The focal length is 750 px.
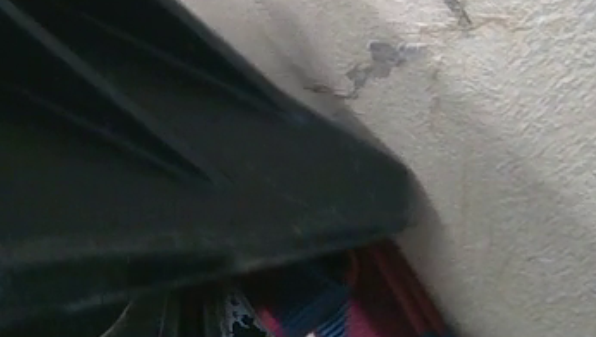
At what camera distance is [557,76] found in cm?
11.3

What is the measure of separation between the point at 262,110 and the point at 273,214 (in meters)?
0.022

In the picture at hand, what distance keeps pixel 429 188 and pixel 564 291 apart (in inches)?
1.08

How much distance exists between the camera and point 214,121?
12.7 centimetres

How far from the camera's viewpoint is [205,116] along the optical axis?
0.126 meters

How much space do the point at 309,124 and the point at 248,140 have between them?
1.3 cm

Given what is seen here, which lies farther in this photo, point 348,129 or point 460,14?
point 348,129

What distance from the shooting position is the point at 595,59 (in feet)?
0.355

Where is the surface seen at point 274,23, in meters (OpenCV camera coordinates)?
(-0.005, -0.030, 0.153)

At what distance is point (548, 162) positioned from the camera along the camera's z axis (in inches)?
4.71

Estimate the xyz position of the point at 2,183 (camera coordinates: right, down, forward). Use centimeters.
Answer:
(-4.2, 0.2, 10.3)

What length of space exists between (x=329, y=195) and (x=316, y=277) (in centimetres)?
2.7

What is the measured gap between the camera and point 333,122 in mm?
151

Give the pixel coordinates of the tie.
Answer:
(341,313)

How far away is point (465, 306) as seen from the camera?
0.472 feet

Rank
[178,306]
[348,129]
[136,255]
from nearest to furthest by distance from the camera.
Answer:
[136,255]
[178,306]
[348,129]

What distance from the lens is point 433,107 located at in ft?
0.433
